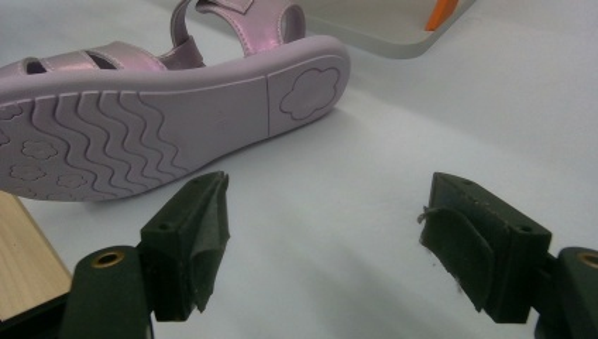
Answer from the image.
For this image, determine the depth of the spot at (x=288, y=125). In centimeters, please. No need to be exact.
approx. 18 centimeters
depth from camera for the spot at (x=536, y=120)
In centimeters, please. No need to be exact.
approx. 19 centimeters
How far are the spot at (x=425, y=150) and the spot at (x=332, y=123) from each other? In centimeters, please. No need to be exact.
approx. 6 centimeters
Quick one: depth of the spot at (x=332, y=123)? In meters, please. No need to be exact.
approx. 0.19 meters
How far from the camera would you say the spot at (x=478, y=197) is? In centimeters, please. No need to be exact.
approx. 8 centimeters
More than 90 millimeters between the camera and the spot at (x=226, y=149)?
yes
